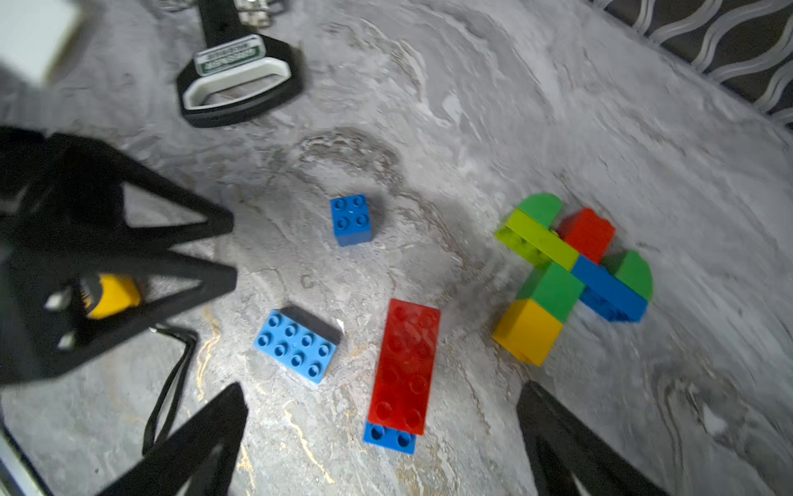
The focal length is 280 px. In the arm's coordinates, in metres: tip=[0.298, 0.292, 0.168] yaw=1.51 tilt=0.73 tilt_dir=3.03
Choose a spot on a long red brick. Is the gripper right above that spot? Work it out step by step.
Long red brick: at (405, 364)
Going straight down, the gripper lands at: (381, 371)
Offset right in the picture ≈ 0.014 m
Offset up in the picture ≈ 0.004 m
Picture right, in the arm's axes = (cos(yaw), sin(yaw)) = (cos(1.51), sin(1.51)) = (0.061, 0.998)
Picture up, in the arm's axes = (-sin(yaw), cos(yaw)) = (-0.998, 0.061)
Move = offset right · picture right + offset up · picture up = 0.014 · (0.061, 0.998) + 0.004 · (-0.998, 0.061) = (-0.003, 0.014) m
Target = tip + move = (0.298, 0.292) + (-0.003, 0.014) = (0.295, 0.306) m
Length of the move = √((-0.003)² + 0.014²) = 0.014 m
Lined up (within 0.02 m)? 0.014 < 0.02, so yes
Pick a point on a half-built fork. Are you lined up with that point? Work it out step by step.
Half-built fork: at (571, 265)
Going straight down, the gripper lands at: (381, 371)
Offset right in the picture ≈ 0.163 m
Offset up in the picture ≈ 0.070 m
Picture right, in the arm's axes = (cos(yaw), sin(yaw)) = (cos(1.51), sin(1.51)) = (0.061, 0.998)
Picture up, in the arm's axes = (-sin(yaw), cos(yaw)) = (-0.998, 0.061)
Move = offset right · picture right + offset up · picture up = 0.163 · (0.061, 0.998) + 0.070 · (-0.998, 0.061) = (-0.060, 0.167) m
Target = tip + move = (0.298, 0.292) + (-0.060, 0.167) = (0.238, 0.459) m
Length of the move = √((-0.060)² + 0.167²) = 0.177 m
Lined up (within 0.02 m)? 0.177 ≥ 0.02, so no
